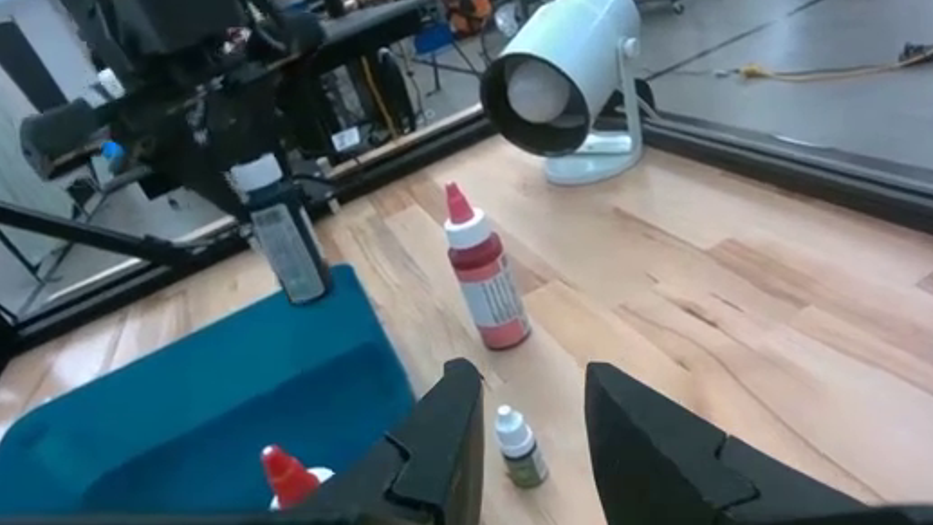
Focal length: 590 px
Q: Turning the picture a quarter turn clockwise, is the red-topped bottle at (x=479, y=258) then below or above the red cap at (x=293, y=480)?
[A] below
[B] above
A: [A] below
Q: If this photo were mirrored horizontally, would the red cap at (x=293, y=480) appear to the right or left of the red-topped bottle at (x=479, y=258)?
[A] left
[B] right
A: [B] right
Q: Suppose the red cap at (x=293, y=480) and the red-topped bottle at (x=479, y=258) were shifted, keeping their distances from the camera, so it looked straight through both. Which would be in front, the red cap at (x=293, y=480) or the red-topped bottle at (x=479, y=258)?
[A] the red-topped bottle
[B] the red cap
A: [B] the red cap
